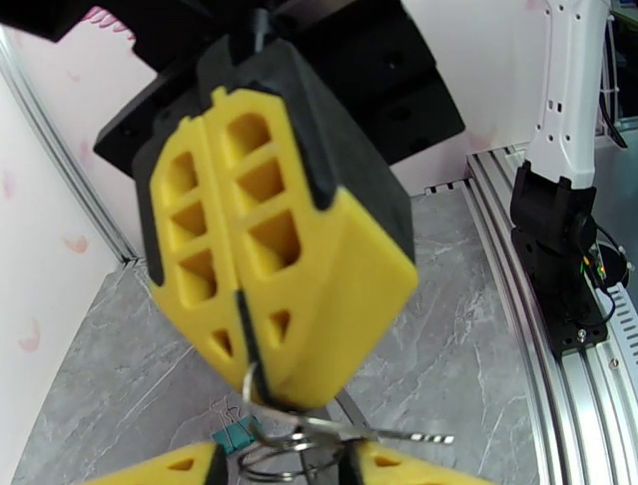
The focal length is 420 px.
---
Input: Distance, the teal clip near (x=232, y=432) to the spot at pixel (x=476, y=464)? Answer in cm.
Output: My estimate is 25.5cm.
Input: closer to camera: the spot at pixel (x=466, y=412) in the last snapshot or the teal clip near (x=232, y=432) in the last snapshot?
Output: The spot at pixel (x=466, y=412) in the last snapshot, by the look of it.
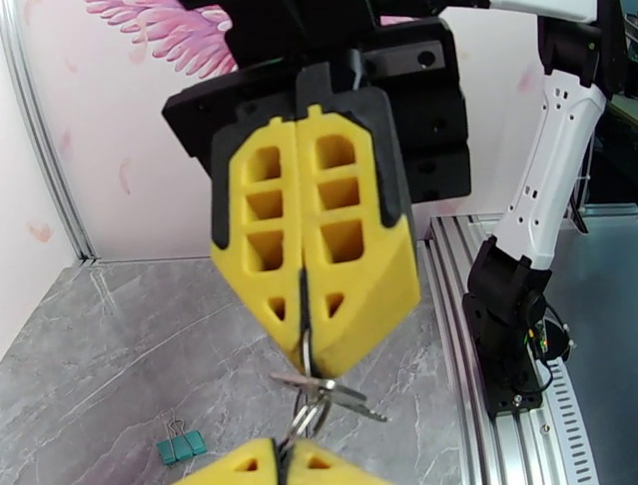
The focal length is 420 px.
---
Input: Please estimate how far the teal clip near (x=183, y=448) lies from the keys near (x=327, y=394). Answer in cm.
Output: Roughly 38.9cm in a straight line.
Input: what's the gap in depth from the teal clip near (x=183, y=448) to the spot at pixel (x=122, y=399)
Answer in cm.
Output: 7.4cm more distance.
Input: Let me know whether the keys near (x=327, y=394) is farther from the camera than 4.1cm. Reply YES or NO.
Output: YES.
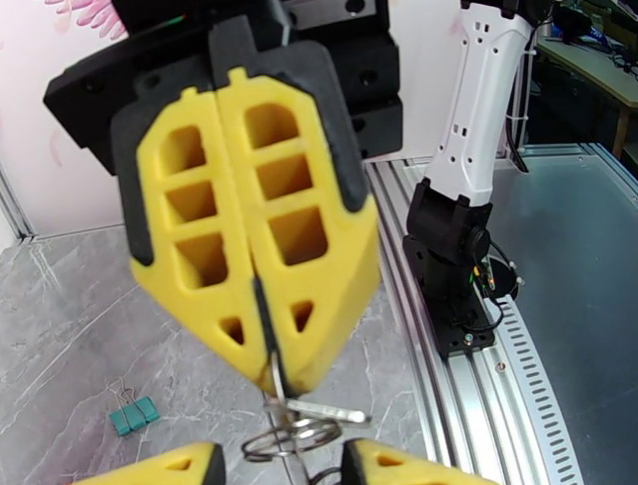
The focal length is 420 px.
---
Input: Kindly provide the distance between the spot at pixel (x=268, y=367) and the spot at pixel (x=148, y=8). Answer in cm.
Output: That's roughly 10.4cm.
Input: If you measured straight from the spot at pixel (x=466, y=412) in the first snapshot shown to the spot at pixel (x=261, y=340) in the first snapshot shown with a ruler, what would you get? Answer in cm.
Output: 35.0cm
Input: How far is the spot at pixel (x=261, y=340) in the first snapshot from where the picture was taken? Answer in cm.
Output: Around 7.4cm.
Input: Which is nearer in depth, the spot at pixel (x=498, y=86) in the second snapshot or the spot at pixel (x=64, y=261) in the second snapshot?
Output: The spot at pixel (x=498, y=86) in the second snapshot is nearer the lens.
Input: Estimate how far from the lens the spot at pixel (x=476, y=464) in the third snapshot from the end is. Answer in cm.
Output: Roughly 31.1cm from the viewpoint.
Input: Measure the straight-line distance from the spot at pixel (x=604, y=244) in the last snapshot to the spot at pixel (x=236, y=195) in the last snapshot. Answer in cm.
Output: roughly 65.9cm
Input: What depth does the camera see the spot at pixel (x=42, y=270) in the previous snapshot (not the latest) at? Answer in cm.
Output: I'd say 70.6cm.
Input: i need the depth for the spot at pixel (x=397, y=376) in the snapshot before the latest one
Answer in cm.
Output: The depth is 47.2cm.
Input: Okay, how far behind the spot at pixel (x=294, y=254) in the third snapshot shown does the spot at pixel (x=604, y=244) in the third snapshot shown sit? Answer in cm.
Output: By about 45.6cm.
